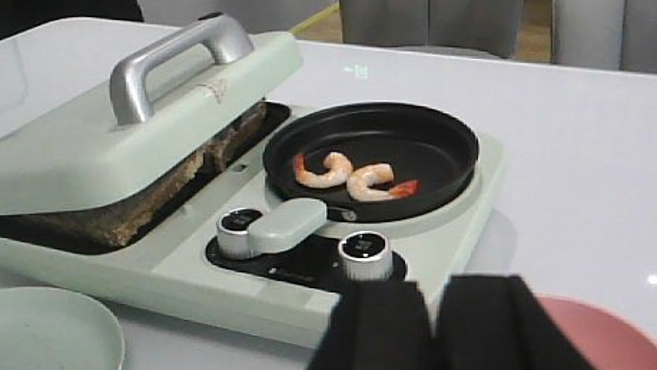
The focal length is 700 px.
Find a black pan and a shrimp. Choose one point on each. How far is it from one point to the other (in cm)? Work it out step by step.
Black pan: pixel (428, 146), depth ≈ 58.8 cm
Shrimp: pixel (339, 168), depth ≈ 53.8 cm
Difference across the image ≈ 7.1 cm
Depth difference = 58.8 - 53.8 = 5.0 cm
Total distance = √(difference across the image² + depth difference²) = √(7.1² + 5.0²) = 8.7 cm
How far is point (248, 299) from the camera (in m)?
0.416
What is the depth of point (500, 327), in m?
0.099
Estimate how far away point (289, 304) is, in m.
0.409
